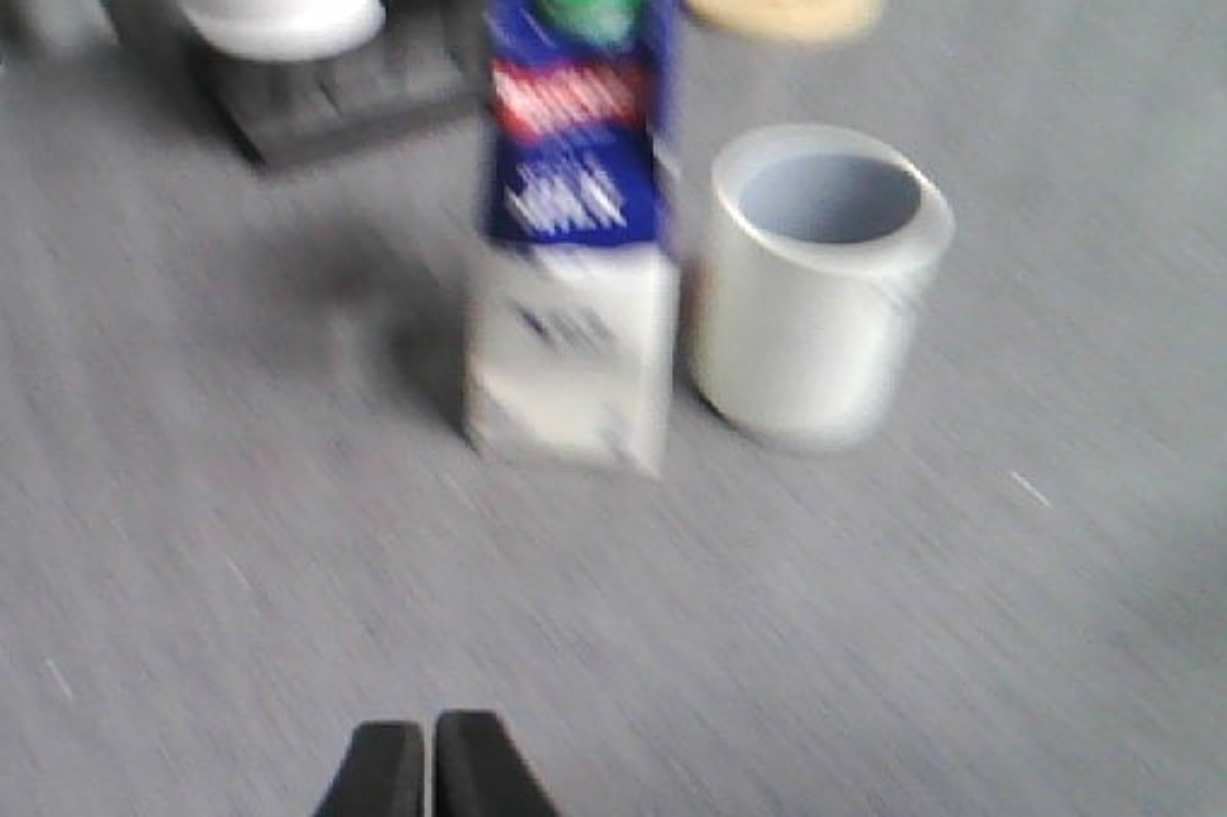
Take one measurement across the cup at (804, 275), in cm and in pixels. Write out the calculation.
True size ≈ 12.7 cm
Edge pixels: (747, 430), (858, 134)
Size in pixels = √((858 − 747)² + (430 − 134)²) = 316 px
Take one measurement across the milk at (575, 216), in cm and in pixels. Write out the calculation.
True size ≈ 6.4 cm
Edge pixels: (484, 211), (669, 223)
Size in pixels = √((669 − 484)² + (223 − 211)²) = 185 px
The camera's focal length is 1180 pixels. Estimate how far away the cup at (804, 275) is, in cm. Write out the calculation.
Depth = focal length × true size / size in pixels = 1180 × 12.7 / 316 = 47.4 cm
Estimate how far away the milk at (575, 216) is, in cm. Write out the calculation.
Depth = focal length × true size / size in pixels = 1180 × 6.4 / 185 = 40.8 cm
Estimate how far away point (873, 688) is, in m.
0.415
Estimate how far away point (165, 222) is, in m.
0.622
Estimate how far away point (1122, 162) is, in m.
0.600
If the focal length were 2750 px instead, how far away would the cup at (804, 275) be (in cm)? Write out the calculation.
Depth = focal length × true size / size in pixels = 2750 × 12.7 / 316 = 110.5 cm
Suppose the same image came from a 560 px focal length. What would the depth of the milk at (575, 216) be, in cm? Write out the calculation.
Depth = focal length × true size / size in pixels = 560 × 6.4 / 185 = 19.4 cm
